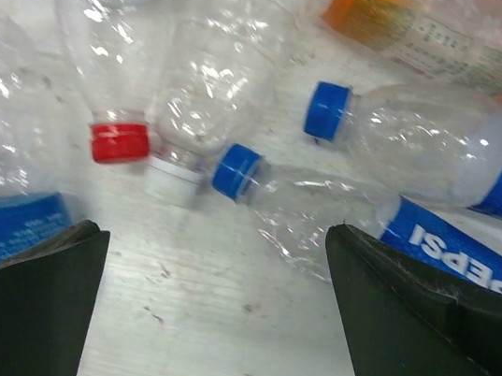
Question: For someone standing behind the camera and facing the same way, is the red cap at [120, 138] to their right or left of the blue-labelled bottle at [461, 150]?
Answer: left

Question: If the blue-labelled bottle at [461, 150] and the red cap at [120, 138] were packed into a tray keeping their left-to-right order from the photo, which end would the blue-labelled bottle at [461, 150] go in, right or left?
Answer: right

